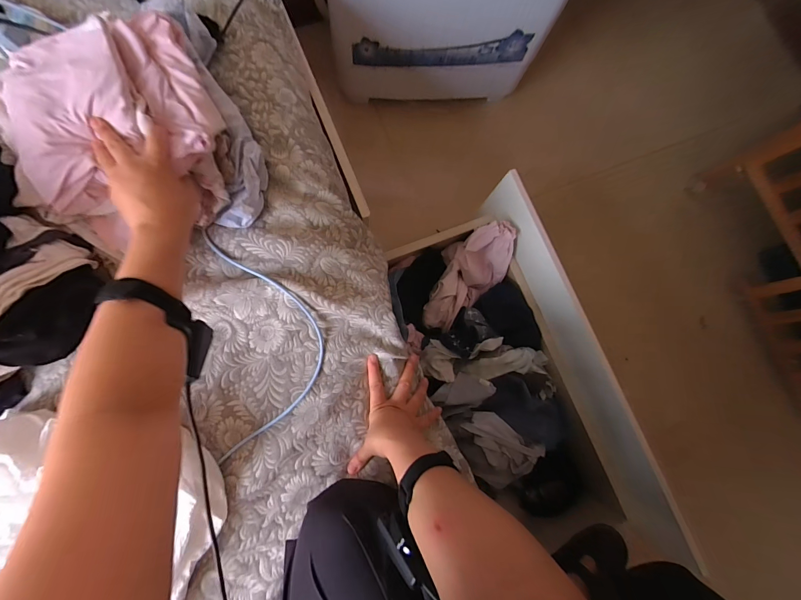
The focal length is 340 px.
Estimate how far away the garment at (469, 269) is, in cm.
77.4
